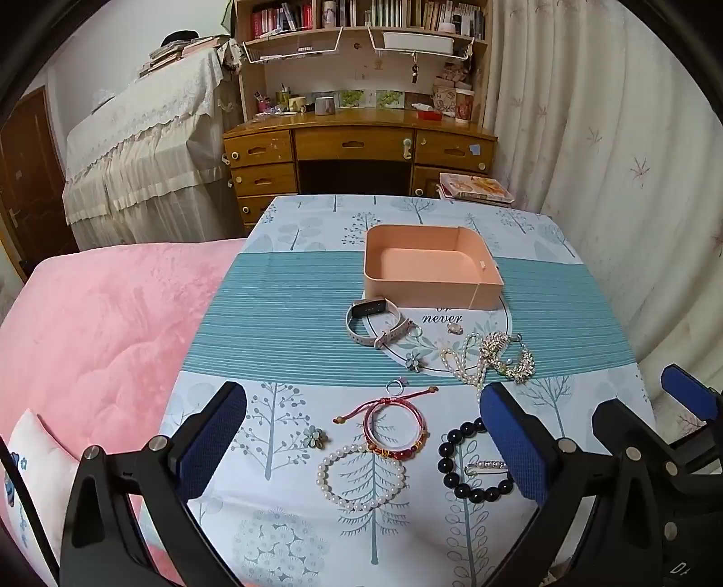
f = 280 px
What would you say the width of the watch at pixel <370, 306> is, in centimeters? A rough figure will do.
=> 6 centimeters
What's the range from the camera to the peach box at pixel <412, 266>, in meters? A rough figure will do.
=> 0.41 meters
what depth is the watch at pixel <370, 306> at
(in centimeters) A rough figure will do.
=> 34 centimeters
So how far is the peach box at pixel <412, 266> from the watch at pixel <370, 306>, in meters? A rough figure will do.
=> 0.12 meters
